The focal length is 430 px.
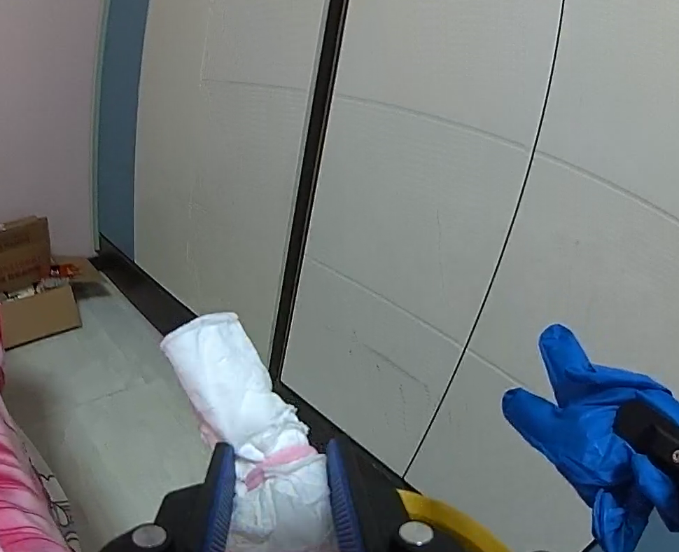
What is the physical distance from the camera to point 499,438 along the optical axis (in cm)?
62.8

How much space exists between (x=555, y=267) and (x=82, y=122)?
1622 millimetres

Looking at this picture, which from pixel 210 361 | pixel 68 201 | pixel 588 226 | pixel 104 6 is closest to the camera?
pixel 210 361

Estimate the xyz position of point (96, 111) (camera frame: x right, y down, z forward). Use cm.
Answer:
(-89.7, -68.0, 139.6)

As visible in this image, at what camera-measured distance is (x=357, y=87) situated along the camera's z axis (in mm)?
690

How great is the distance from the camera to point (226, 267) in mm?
1027

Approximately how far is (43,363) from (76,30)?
1220mm

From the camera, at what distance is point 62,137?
133.6 centimetres

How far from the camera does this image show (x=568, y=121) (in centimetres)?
48.8

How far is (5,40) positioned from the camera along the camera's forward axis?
1.000 metres

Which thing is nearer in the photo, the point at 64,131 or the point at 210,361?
the point at 210,361

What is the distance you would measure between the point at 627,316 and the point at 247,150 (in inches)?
30.60

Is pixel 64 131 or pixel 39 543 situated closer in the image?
pixel 39 543

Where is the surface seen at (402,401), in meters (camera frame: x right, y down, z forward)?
(0.118, 0.222, 0.751)

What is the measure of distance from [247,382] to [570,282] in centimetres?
53.3

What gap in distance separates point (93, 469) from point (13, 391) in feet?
1.337

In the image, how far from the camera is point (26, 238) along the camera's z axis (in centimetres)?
112.8

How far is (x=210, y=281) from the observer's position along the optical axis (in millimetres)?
1089

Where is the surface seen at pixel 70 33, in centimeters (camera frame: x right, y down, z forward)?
(-92.4, -95.8, 117.9)

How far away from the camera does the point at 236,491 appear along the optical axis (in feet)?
0.332

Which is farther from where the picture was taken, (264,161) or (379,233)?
(264,161)

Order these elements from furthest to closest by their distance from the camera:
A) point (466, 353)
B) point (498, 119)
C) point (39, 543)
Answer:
point (466, 353), point (498, 119), point (39, 543)

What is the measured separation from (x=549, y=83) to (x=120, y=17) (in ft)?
4.514
